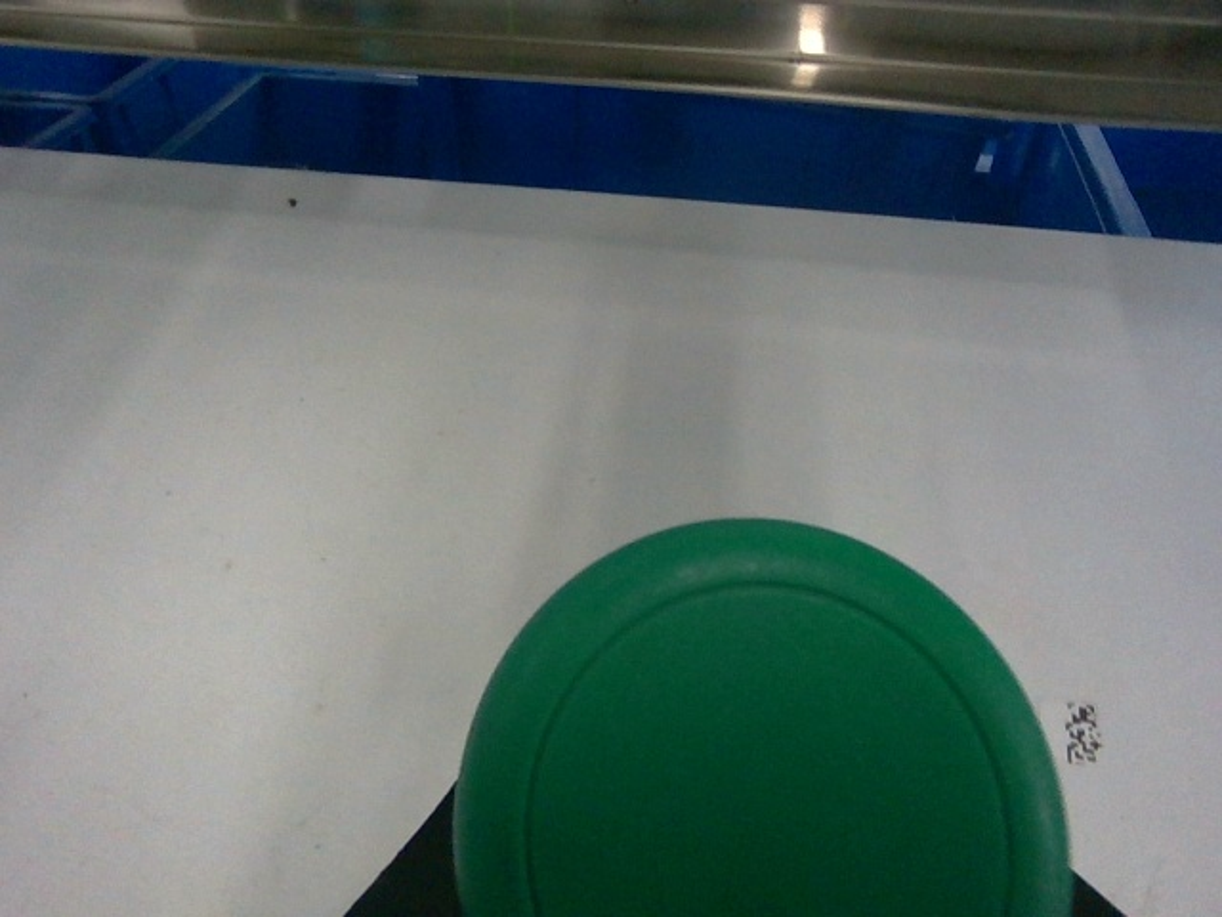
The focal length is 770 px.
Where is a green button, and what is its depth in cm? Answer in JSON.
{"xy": [764, 747], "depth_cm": 6.5}
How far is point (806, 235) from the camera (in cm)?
35.7
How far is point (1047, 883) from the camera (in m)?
0.064
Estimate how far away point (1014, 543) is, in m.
0.271
